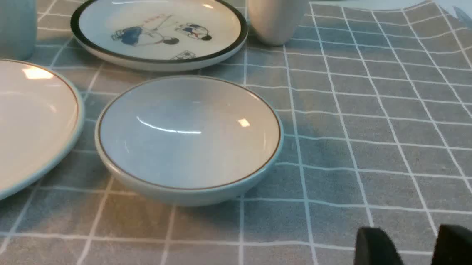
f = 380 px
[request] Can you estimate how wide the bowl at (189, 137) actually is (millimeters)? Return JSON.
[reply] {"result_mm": 130}
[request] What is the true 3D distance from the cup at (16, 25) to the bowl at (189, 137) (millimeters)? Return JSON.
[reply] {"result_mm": 212}
